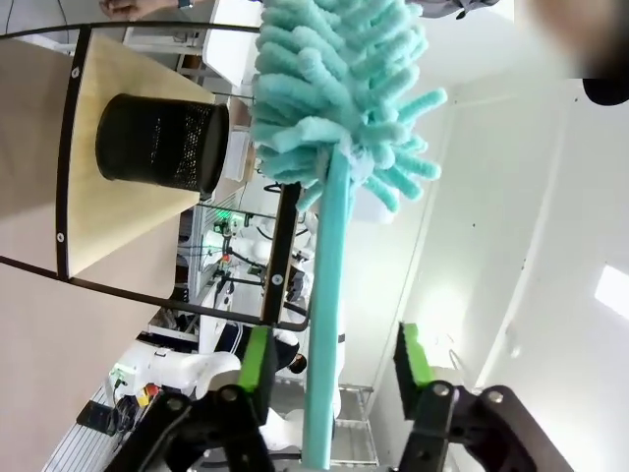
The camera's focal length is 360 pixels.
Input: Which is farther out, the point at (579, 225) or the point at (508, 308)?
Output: the point at (508, 308)
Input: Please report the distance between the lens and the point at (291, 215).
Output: about 24.0 cm
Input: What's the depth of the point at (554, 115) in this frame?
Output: about 176.8 cm
